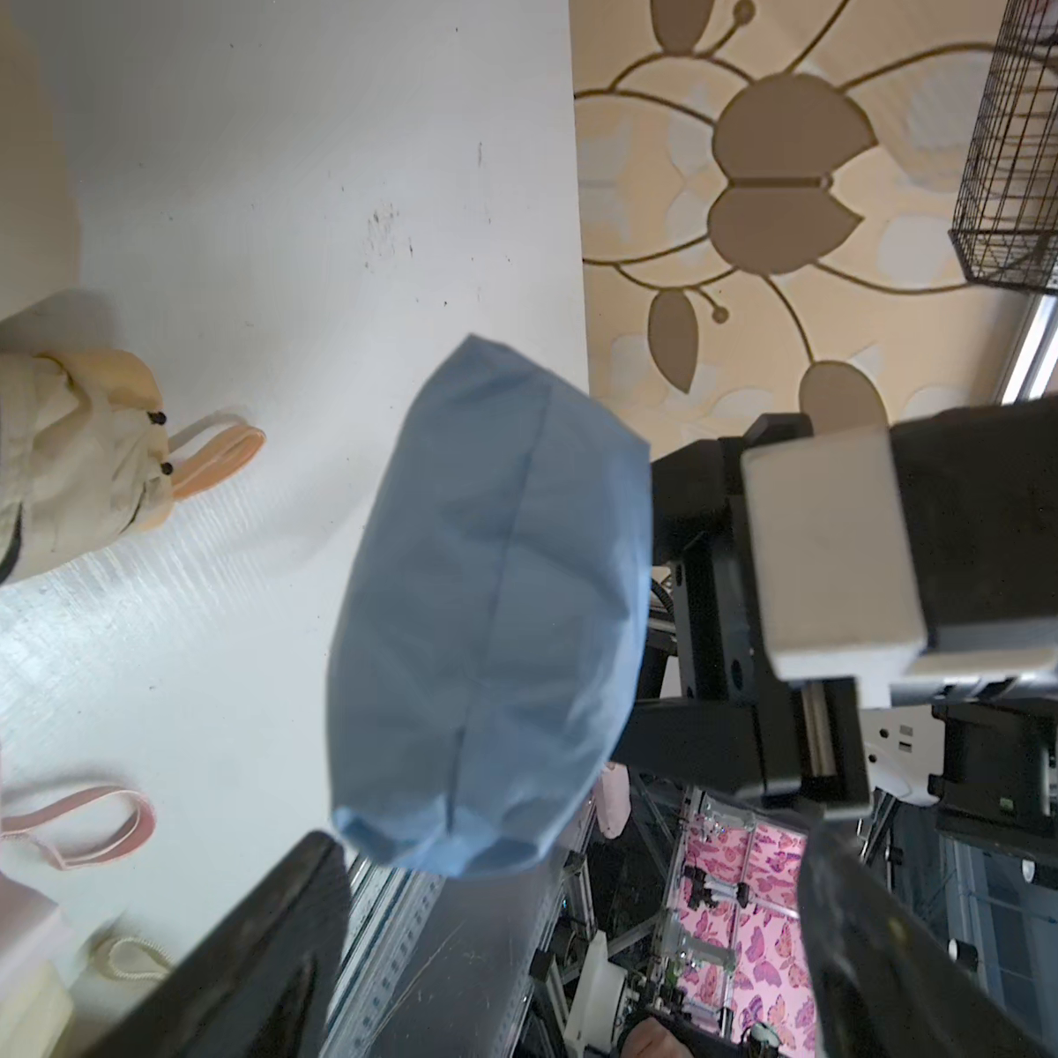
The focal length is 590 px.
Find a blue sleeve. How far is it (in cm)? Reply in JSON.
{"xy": [499, 606], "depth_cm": 8.5}
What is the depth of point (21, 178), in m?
0.138
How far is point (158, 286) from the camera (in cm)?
20.1
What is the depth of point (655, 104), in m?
0.531
